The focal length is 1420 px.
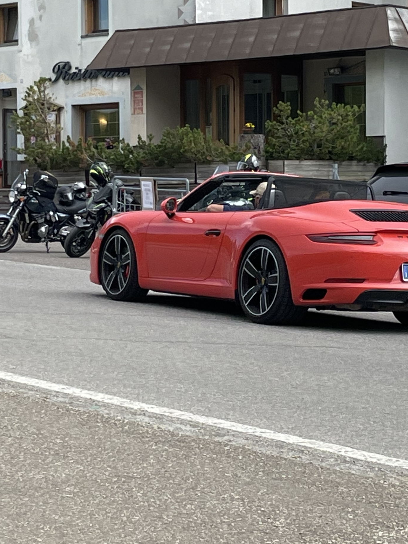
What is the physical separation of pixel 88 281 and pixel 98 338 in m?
6.25

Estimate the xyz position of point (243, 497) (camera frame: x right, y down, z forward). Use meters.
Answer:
(0.16, 0.91, 5.77)

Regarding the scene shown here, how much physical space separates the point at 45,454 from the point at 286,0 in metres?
34.9

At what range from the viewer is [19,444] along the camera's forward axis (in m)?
6.77

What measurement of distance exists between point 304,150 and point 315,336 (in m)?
20.9

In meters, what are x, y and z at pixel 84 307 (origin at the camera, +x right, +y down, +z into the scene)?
(-1.12, 0.34, 13.42)

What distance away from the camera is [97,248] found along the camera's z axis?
47.6 ft

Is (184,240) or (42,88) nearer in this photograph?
(184,240)

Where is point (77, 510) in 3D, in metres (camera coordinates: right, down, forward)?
(-0.49, 0.92, 5.54)

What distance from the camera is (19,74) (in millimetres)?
43460

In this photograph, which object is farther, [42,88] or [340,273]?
[42,88]

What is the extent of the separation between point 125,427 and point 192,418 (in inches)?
17.0

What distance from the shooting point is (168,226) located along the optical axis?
13420mm

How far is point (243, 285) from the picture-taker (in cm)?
1253

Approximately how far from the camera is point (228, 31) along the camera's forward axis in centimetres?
3595

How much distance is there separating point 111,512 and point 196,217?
7.81 metres

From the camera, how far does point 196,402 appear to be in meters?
8.03

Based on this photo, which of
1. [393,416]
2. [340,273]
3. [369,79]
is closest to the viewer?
[393,416]

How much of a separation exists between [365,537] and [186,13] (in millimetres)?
34049

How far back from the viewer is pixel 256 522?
5.39m

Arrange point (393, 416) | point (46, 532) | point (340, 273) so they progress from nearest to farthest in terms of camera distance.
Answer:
point (46, 532)
point (393, 416)
point (340, 273)

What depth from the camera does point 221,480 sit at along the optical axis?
6068mm

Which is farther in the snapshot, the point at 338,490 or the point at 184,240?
the point at 184,240
